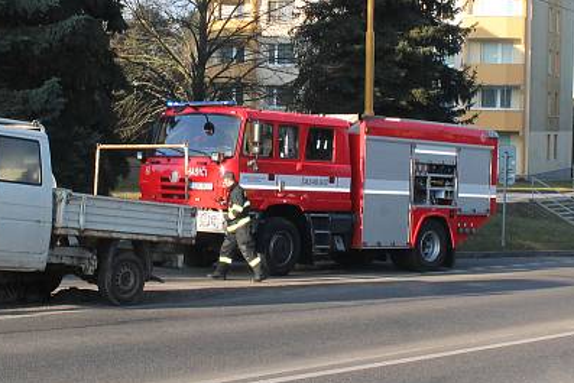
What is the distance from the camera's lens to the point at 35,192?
13.3 metres

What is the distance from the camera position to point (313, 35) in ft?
115

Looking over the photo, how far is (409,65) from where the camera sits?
34.5 meters

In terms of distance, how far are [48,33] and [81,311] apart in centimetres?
802

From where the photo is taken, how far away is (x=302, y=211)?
67.4 ft

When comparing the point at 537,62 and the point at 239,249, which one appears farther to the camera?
the point at 537,62

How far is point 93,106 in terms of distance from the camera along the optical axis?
22.3m

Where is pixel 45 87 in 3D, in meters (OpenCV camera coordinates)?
(-4.31, -1.86, 19.97)

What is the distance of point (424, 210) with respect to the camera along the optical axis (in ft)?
76.3

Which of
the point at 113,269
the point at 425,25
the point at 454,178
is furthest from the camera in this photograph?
the point at 425,25

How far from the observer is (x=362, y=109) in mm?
34479

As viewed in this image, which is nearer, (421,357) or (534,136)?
(421,357)

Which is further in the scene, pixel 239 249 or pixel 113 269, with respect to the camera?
pixel 239 249

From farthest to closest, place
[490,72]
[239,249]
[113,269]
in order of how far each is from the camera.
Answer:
[490,72] > [239,249] > [113,269]

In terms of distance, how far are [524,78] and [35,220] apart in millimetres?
60368

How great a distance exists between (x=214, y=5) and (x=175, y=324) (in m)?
25.3

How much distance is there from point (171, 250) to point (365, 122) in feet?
24.4

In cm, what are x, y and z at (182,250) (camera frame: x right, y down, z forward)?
(-144, 82, 1558)

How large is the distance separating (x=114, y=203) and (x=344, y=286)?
5866 mm

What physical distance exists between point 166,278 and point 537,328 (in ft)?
22.9

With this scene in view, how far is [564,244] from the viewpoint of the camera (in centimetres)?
3424

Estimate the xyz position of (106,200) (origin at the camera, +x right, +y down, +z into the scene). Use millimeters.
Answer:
(-2254, 109, 14026)

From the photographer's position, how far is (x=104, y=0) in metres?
21.8
